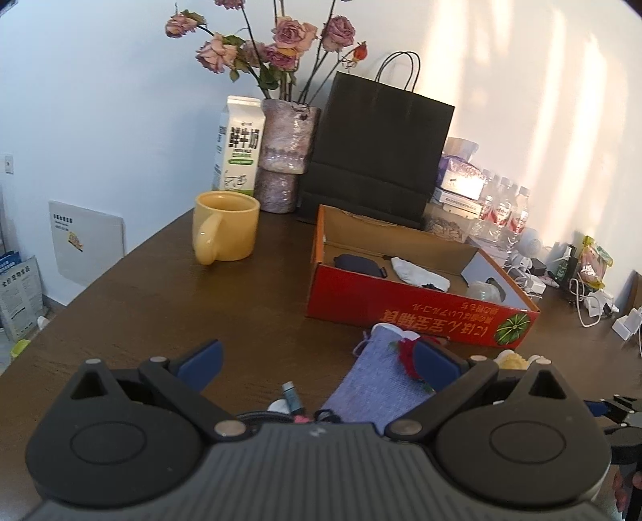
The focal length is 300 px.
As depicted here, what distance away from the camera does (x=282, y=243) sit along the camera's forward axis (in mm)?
514

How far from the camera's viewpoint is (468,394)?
0.07 metres

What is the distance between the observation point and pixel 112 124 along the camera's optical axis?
0.66 meters

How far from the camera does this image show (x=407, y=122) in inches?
20.87

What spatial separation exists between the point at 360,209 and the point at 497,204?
1.214 feet

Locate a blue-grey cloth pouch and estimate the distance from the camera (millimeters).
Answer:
(380, 392), 254 millimeters

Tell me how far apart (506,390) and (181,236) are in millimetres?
478

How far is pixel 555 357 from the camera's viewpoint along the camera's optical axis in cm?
37.4

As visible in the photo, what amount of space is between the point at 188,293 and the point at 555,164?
0.93 meters

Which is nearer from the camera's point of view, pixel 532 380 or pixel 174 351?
pixel 532 380

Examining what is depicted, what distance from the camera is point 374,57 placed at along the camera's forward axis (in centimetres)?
56.2

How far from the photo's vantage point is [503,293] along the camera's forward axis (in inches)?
17.08

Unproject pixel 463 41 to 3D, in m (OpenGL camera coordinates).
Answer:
(0.355, 0.554, -0.512)

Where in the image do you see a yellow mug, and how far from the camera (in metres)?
(225, 226), 0.384 metres

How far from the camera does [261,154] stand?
22.57 inches

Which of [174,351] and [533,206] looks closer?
[174,351]

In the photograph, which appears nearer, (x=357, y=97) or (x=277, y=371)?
(x=277, y=371)

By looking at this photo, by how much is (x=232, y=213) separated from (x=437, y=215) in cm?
43.5

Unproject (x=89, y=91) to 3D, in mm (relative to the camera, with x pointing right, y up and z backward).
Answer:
(-722, 556, -606)
